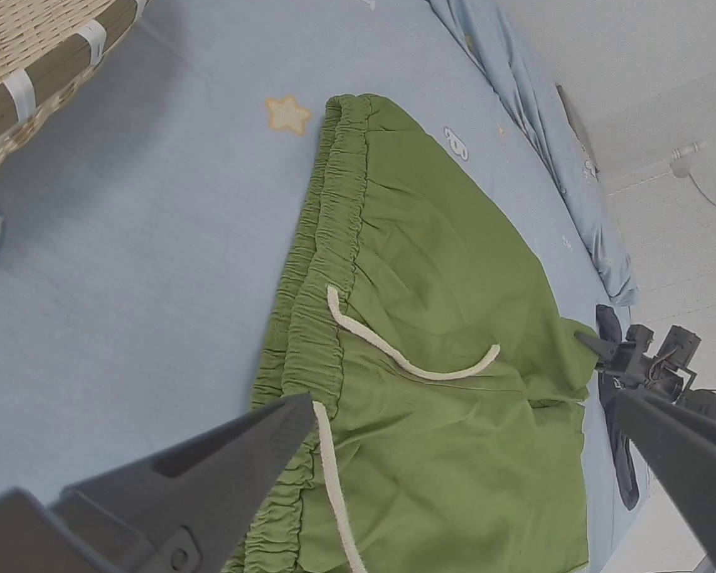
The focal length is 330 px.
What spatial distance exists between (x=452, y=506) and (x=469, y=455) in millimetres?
46

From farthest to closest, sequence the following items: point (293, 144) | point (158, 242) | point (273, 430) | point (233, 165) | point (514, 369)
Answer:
1. point (514, 369)
2. point (293, 144)
3. point (233, 165)
4. point (158, 242)
5. point (273, 430)

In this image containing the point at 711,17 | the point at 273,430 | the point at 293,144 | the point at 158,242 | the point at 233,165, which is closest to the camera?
the point at 273,430

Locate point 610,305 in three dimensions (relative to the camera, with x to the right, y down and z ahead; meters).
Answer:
(0.731, 0.081, 0.773)

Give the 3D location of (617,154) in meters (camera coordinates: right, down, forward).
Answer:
(1.370, -0.693, 1.268)

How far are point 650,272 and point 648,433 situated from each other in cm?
143.5

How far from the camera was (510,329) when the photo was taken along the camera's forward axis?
0.927 feet

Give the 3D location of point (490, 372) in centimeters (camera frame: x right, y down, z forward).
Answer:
(11.1, 7.8, 26.5)

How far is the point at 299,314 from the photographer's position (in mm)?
184

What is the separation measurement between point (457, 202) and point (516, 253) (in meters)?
0.075

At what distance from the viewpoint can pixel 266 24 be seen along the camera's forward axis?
21.4cm

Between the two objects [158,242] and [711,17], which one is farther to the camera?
[711,17]

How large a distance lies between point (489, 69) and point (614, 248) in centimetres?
60.4

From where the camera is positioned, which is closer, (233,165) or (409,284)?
(233,165)

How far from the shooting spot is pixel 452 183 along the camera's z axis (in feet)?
0.775

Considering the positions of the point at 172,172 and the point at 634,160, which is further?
the point at 634,160

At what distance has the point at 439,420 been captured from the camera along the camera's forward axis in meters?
0.200

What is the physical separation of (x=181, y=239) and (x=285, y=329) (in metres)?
0.071

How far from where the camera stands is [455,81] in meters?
0.414

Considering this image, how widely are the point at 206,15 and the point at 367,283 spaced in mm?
222

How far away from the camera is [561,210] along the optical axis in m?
0.632

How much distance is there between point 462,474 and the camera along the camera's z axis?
24.3cm

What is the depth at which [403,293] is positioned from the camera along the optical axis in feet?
0.706
